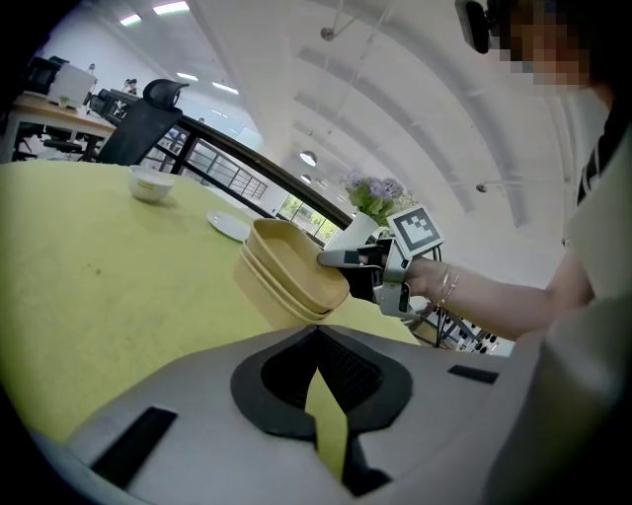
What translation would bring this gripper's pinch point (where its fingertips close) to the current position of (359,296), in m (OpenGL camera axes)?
(0.068, -0.026, -0.141)

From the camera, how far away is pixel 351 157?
13.856ft

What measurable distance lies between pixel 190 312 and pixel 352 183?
0.386m

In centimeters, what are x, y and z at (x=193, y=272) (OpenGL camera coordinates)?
(-16.2, -2.8, -16.2)

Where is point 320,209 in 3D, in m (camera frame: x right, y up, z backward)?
(0.019, 0.213, -0.736)

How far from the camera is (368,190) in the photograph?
0.333 metres

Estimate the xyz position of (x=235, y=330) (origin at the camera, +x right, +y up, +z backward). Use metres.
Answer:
(-0.088, -0.087, -0.139)

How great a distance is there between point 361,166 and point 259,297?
5243mm

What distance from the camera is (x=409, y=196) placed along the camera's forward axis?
0.358 metres

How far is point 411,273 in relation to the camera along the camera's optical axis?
7.61 inches

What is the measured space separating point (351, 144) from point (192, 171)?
14.608 feet

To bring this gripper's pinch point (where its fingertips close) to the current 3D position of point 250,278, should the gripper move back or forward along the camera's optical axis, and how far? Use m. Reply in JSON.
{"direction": "forward", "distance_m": 0.081}

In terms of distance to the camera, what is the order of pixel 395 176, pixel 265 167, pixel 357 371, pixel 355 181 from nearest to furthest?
pixel 357 371, pixel 355 181, pixel 265 167, pixel 395 176

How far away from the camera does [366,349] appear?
0.227ft

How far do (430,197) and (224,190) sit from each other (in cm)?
501.5

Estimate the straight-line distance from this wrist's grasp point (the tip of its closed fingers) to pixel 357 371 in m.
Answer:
0.049

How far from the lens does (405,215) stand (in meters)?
0.191

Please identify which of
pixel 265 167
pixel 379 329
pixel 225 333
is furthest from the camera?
pixel 265 167

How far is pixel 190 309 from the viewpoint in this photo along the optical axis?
0.121 metres

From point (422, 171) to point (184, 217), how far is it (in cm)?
459.7

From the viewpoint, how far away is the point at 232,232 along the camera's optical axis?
13.08 inches

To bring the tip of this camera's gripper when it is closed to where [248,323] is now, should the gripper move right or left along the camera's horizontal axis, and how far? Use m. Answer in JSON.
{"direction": "left", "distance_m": 0.090}

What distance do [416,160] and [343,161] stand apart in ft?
7.727

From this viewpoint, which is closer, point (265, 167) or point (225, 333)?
point (225, 333)

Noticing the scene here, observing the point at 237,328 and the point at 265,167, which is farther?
the point at 265,167

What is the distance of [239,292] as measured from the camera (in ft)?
0.640

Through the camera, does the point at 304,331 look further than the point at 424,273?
No
